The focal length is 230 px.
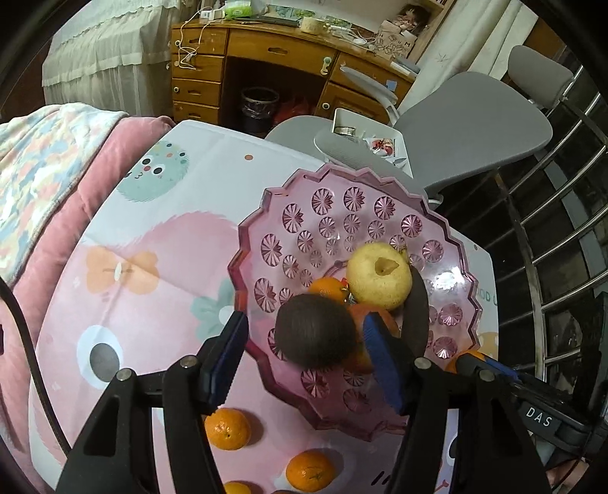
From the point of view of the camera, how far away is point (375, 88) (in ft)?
2.067

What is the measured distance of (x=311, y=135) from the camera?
0.689 meters

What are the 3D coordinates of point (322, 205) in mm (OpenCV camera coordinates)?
(22, -57, 252)

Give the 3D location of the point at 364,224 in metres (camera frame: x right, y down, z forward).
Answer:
(0.075, -0.041, 0.277)

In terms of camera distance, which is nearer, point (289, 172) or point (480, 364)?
point (480, 364)

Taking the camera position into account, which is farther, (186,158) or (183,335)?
(186,158)

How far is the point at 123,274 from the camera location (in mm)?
200

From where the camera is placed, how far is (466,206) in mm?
651

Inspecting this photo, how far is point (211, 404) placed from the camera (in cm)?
6.3

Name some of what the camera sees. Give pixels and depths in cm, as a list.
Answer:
- glossy translucent pink plastic bowl [342, 213]: 26.7 cm

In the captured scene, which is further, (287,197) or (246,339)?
(287,197)

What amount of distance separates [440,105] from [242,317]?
759 mm

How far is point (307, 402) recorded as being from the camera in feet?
0.461

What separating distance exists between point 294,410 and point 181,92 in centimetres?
143.3

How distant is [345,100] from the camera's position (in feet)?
2.793

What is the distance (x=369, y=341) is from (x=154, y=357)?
19.7 centimetres

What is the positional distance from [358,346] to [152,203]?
0.278 m

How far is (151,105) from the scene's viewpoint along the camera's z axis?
898 mm
